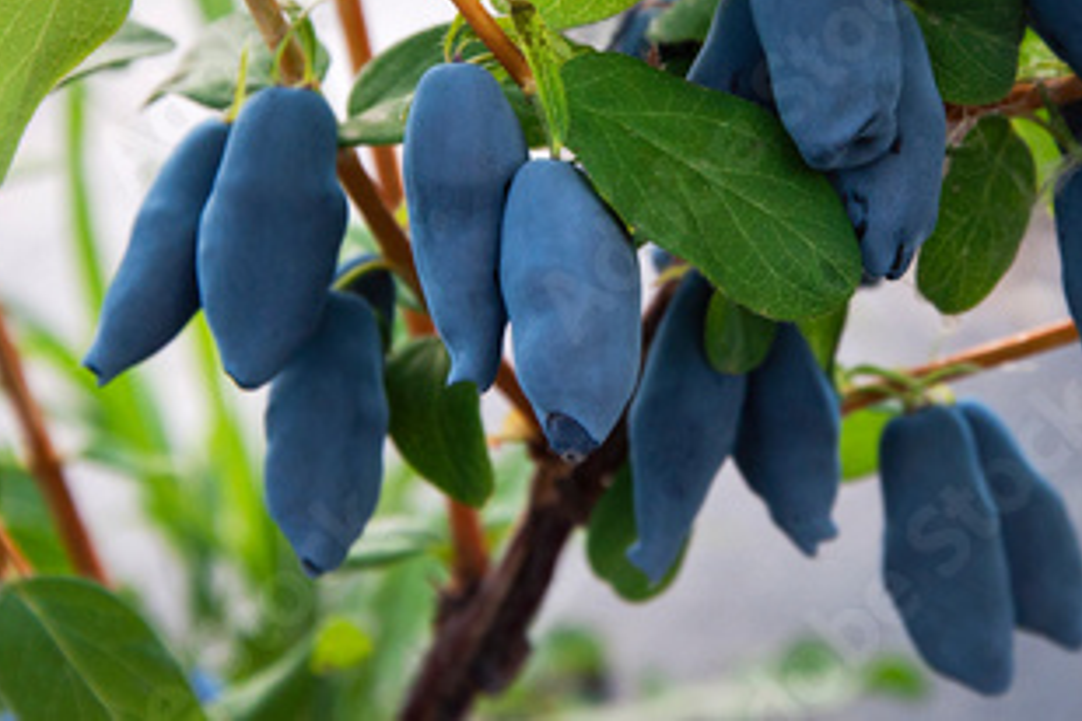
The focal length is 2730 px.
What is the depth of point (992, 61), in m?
0.22
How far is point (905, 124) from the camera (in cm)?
20.5
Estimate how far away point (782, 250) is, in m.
0.21
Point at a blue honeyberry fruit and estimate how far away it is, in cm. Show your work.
Position in the image: (463, 208)
Edges: (456, 64), (467, 379)
Apparent size = √((467 − 456)² + (379 − 64)²) = 315 px
True size ≈ 2.4 cm
Depth = focal length × true size / apparent size = 2730 × 2.4 / 315 = 20.8 cm
